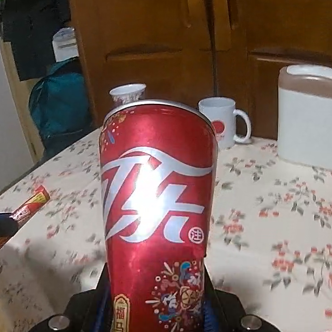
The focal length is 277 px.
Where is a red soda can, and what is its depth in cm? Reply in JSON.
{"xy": [154, 247], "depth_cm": 8.8}
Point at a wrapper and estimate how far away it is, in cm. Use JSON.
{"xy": [29, 209], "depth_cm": 26.2}
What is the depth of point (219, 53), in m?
0.547
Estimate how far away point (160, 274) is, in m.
0.086
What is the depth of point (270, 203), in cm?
41.7
